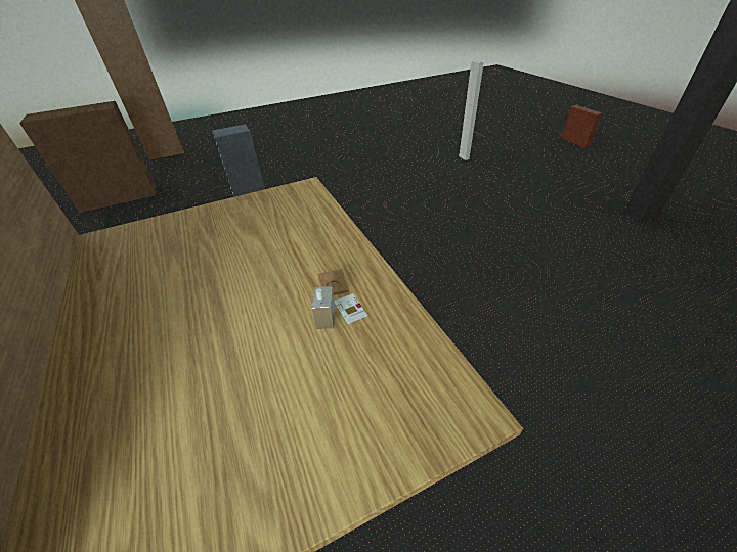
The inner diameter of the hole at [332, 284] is 1.3 inches.
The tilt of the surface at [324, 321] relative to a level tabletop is 90 deg.
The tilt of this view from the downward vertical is 48 deg.
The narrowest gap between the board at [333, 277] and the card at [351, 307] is 0.4 inches.
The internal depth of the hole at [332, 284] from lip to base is 0.2 inches.
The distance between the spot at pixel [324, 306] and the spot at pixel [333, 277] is 6.9 inches.
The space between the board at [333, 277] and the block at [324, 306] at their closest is 1.4 inches.
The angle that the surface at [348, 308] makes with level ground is 0 deg.
